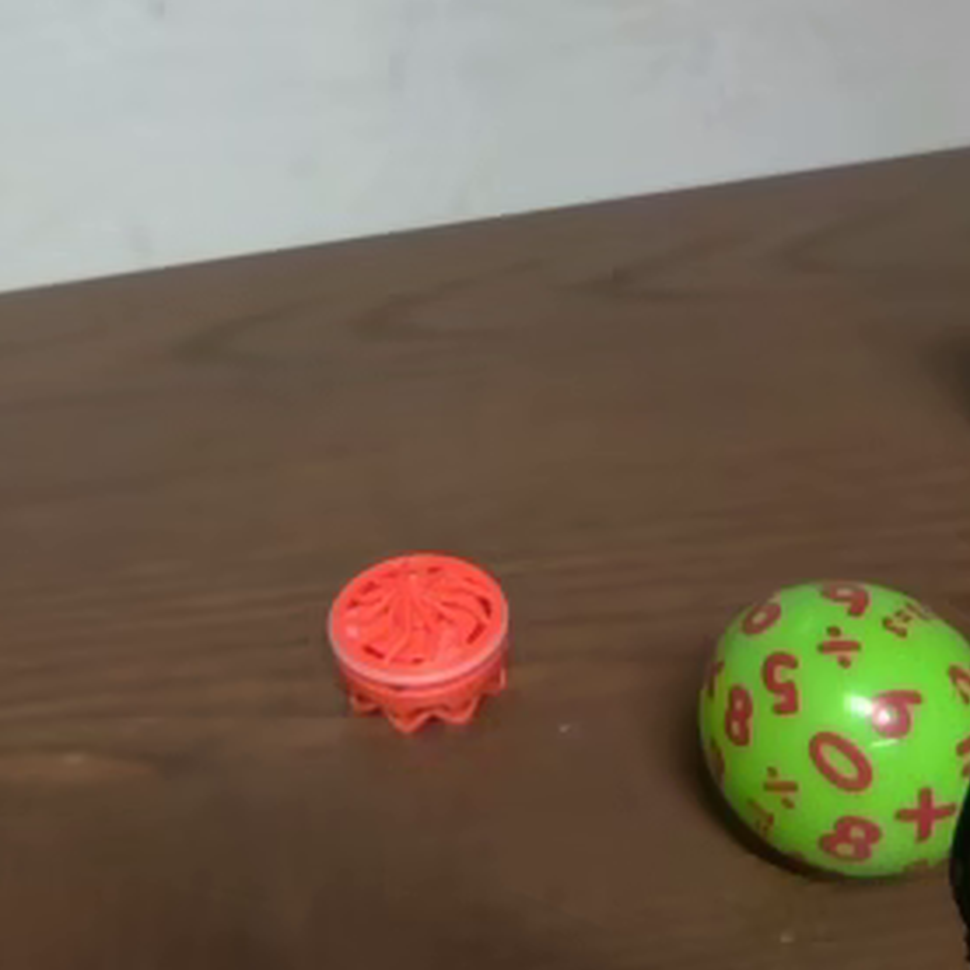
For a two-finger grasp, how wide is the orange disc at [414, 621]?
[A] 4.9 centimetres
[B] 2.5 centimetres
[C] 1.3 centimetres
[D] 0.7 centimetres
A

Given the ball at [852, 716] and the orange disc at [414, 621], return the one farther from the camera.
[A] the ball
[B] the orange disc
B

